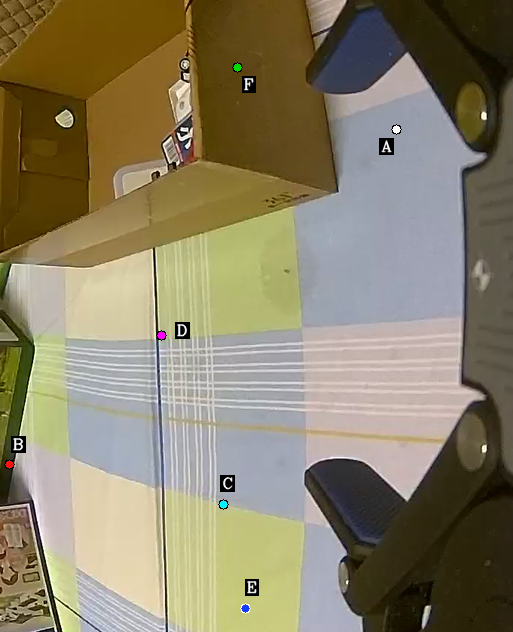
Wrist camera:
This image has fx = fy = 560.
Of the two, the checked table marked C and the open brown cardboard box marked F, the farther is the checked table.
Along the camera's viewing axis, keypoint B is 0.750 meters out.
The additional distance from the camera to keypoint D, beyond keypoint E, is 0.084 meters.
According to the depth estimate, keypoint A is 0.360 meters from the camera.
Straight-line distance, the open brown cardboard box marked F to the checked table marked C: 0.352 meters.
